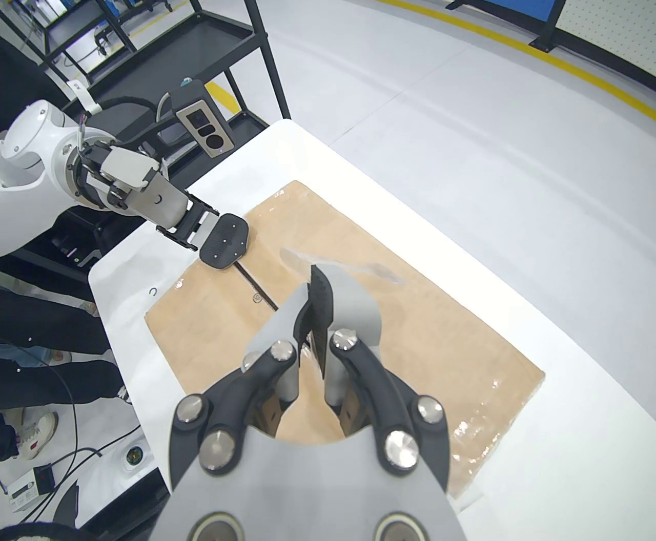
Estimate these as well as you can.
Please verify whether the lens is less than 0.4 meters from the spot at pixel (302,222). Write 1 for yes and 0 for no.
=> 1
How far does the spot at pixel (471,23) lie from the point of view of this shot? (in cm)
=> 144.1 centimeters
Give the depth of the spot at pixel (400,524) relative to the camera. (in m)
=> 0.049 meters
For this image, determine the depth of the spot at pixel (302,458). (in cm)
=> 5.8 centimeters
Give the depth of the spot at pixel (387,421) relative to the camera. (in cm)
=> 6.2 centimeters
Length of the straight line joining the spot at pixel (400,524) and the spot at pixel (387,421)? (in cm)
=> 1.9 centimeters
